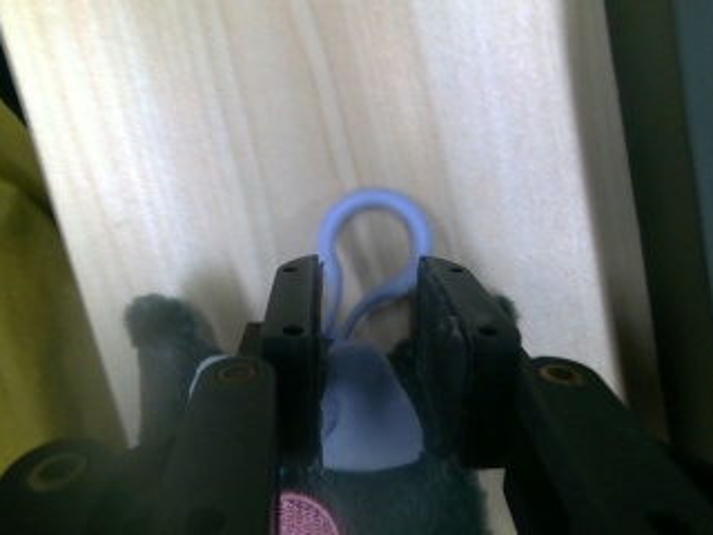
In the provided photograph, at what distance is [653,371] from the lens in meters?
0.119

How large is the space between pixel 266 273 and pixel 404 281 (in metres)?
0.036

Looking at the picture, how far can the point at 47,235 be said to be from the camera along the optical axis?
190 millimetres

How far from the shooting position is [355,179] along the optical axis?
0.120 metres

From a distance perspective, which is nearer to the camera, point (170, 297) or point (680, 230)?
point (680, 230)

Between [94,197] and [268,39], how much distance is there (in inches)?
2.53

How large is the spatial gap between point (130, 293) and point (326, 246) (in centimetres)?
5.9

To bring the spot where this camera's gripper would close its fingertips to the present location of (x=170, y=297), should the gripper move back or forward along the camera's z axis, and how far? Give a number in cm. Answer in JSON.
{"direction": "forward", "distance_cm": 2.0}

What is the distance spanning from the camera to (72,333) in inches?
7.42

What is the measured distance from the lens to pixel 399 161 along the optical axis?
11.8 cm

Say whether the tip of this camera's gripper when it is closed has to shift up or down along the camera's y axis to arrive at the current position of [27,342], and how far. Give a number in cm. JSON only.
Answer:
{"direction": "down", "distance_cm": 2.1}

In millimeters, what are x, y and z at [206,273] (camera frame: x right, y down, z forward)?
(-41, 2, 130)

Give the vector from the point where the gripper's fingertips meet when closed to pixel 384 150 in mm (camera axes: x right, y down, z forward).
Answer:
(5, -37, 5)

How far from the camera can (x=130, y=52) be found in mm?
121

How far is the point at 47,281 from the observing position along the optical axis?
0.184 metres

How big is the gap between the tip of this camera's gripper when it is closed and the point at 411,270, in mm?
18

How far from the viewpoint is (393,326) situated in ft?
0.358

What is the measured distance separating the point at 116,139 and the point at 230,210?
0.037 m

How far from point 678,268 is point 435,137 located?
6.2cm

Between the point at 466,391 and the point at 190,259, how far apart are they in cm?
8.5

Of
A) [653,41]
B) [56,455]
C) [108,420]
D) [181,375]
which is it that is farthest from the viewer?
[108,420]

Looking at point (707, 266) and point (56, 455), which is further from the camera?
point (707, 266)

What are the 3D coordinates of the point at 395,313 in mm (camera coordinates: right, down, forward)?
(9, 10, 111)

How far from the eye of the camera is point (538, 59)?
0.360ft

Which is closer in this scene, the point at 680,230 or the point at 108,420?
the point at 680,230

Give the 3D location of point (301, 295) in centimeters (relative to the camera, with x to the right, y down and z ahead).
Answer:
(-1.0, 0.5, 8.7)

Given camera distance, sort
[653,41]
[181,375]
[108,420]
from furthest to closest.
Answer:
[108,420]
[181,375]
[653,41]
